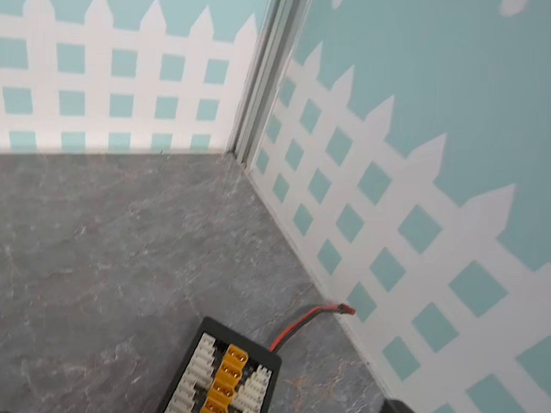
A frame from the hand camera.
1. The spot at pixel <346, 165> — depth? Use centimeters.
approx. 41.2 centimeters
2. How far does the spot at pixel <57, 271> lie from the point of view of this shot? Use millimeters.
approx. 274 millimeters
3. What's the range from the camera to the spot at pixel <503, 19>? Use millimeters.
approx. 294 millimeters
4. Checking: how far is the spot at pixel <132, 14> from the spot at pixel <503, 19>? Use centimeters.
approx. 33.7 centimeters
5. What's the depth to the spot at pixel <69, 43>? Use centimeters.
approx. 37.3 centimeters
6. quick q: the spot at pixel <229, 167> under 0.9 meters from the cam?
yes
